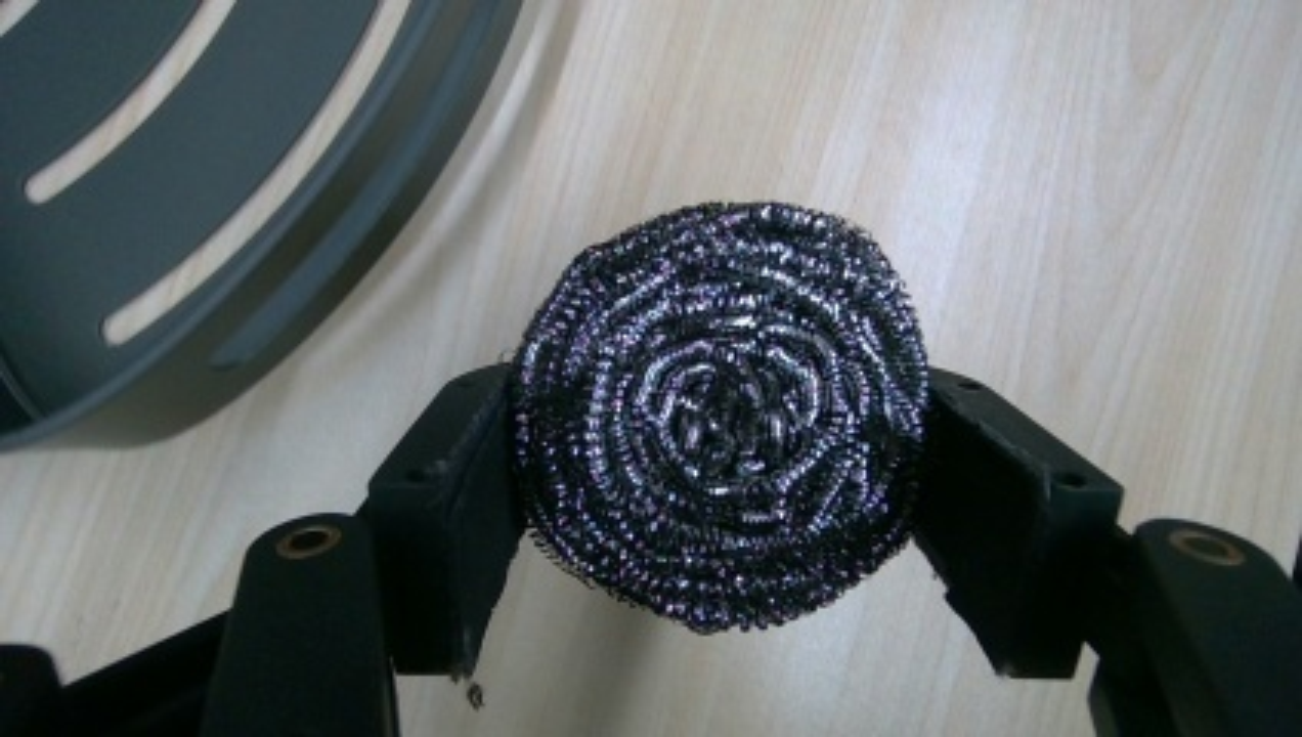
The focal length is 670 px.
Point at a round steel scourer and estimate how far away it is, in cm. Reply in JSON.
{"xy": [720, 370], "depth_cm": 7.0}
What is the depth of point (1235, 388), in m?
0.173
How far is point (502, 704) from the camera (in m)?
0.160
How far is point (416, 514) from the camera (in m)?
0.064
